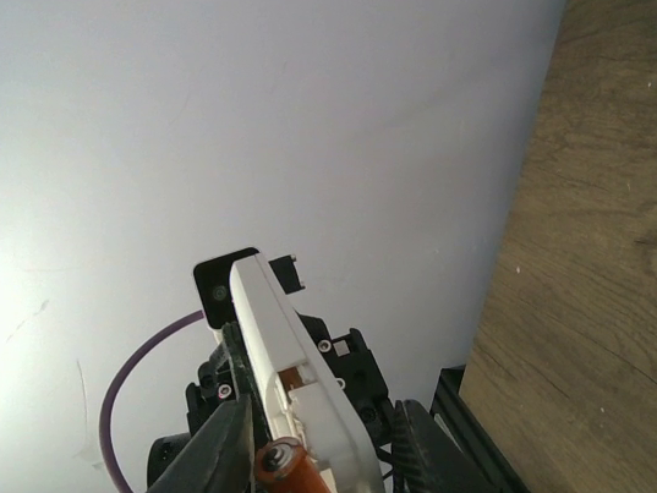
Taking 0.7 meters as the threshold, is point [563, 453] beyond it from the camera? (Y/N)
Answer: N
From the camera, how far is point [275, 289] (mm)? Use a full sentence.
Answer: Seen from the camera, point [275, 289] lies at a depth of 158 millimeters.
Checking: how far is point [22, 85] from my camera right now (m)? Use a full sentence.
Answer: From where the picture was taken, point [22, 85] is about 0.528 meters away.
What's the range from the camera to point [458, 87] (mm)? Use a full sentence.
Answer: The distance between the lens and point [458, 87] is 604 millimeters.
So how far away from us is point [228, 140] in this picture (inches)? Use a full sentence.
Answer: The z-distance from the camera to point [228, 140] is 22.8 inches.
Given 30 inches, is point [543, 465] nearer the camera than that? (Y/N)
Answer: Y
